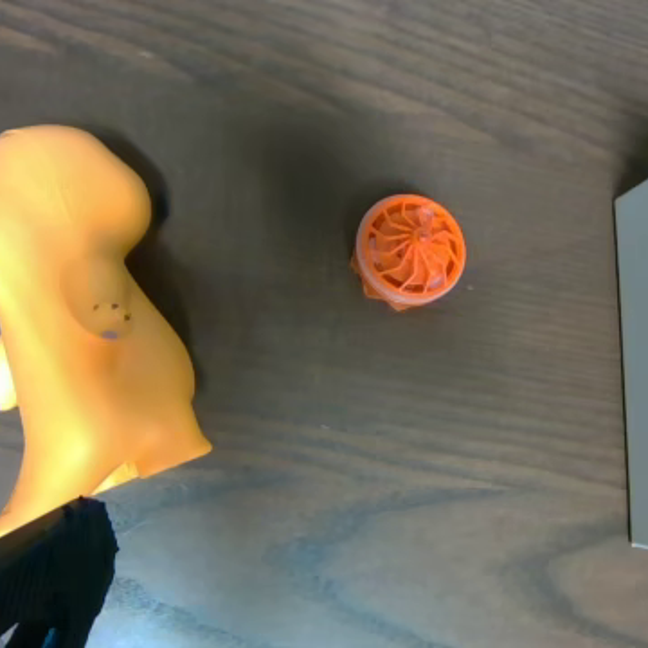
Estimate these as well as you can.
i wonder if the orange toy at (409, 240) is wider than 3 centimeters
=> Yep
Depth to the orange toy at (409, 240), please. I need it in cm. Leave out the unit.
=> 26.5
